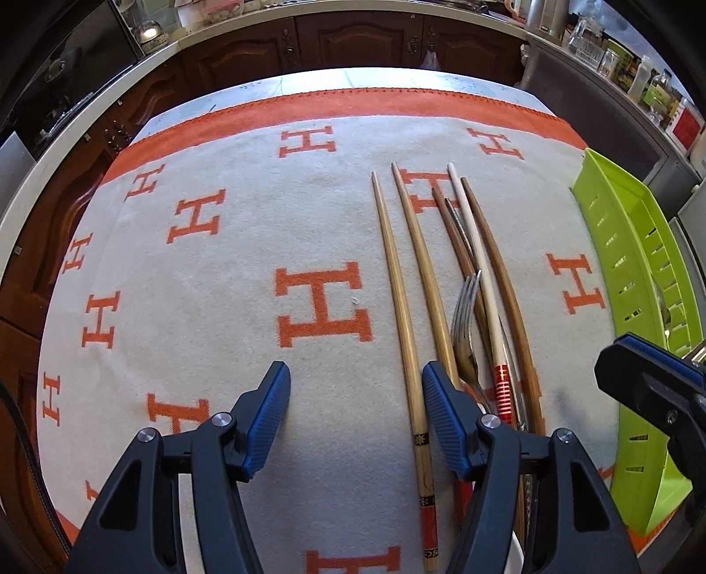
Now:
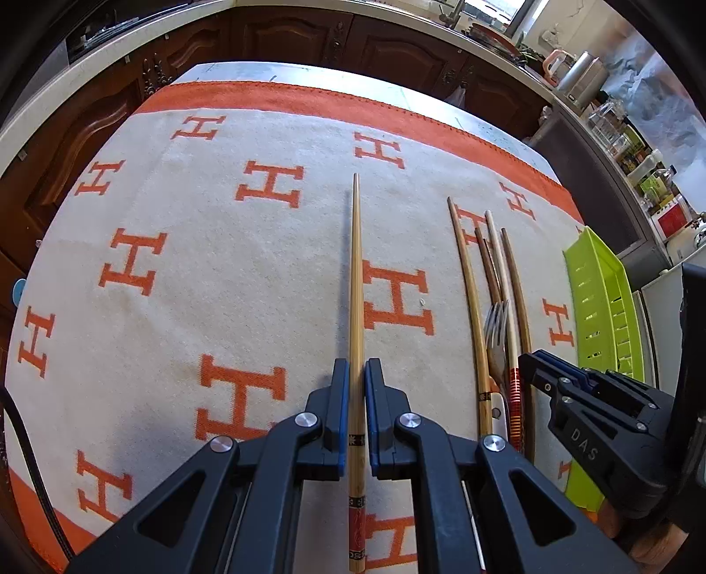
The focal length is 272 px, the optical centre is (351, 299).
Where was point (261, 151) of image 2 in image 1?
[189, 187]
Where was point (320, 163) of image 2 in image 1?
[241, 179]
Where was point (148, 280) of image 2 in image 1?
[111, 335]
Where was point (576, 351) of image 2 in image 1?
[609, 314]
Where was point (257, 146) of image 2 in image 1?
[185, 184]
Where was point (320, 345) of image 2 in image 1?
[235, 373]
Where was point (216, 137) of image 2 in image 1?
[156, 187]
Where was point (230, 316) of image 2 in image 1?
[163, 356]
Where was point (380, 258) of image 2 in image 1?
[298, 261]
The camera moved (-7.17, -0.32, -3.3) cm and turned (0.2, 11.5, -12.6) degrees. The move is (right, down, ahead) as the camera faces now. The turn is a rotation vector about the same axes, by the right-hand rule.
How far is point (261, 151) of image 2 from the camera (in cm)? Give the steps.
Same point in image 1: (189, 187)
Lens distortion: too large to triangulate
Depth ≈ 18.8 cm
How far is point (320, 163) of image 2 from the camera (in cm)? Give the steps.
Same point in image 1: (241, 179)
Lens distortion: too large to triangulate
Depth ≈ 19.6 cm
